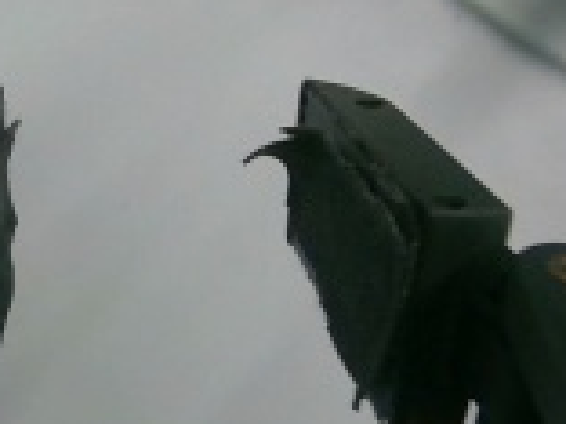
Prompt: Using depth, how far is pixel [506, 190] from pixel [172, 317], in millimeters?
Response: Approximately 106 millimetres.

Prompt: How far from the camera would you say pixel [302, 215] is, in millimeters?
Response: About 113 millimetres from the camera.

Prompt: the depth at pixel [244, 117], in millimeters?
Response: The depth is 228 millimetres.

Prompt: How far apart, point to point, are pixel [244, 117] and pixel [114, 414], in millimeters?
Response: Roughly 92 millimetres in a straight line.

Prompt: How far from the camera would you say pixel [506, 190] is, in millimeters?
Response: It's about 244 millimetres away.

Prompt: Tell which is farther away: pixel [114, 414] or pixel [339, 291].
Response: Pixel [114, 414] is further away.

Prompt: Please report the distance between the lens and pixel [172, 317]. Give it in millimeters.
Response: The depth is 195 millimetres.

